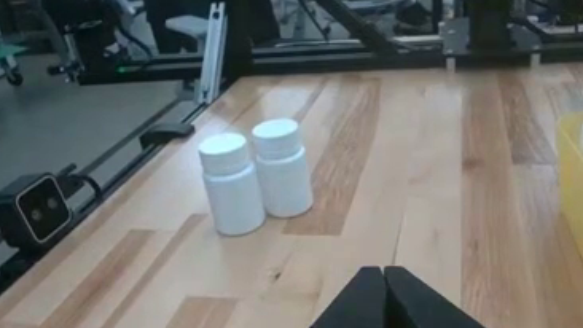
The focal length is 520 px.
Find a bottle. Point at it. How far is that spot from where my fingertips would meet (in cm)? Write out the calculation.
Where the fingertips would meet: pixel (386, 285), depth ≈ 10.9 cm
Bottle: pixel (230, 171), depth ≈ 37.3 cm
Forward = object depth - fingertip depth = 37.3 - 10.9 = 26.4 cm
Right of the fingertips ≈ -8.7 cm
Down from the fingertips ≈ -3.7 cm
Total distance = sqrt(forward^2 + right^2 + down^2) = sqrt(26.4^2 + (-8.7)^2 + (-3.7)^2) = 28.0 cm
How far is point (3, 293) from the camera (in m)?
0.366
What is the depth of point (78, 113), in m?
3.138
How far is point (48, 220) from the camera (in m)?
0.407
